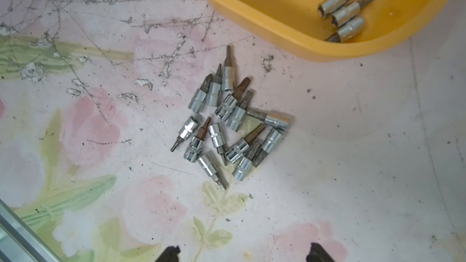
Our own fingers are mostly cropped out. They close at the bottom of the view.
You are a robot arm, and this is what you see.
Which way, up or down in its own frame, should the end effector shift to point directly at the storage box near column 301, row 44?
Up.

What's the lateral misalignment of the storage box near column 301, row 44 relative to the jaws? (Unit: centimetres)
2.9 centimetres right.

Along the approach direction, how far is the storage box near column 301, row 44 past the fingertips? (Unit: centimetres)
Around 5.2 centimetres.

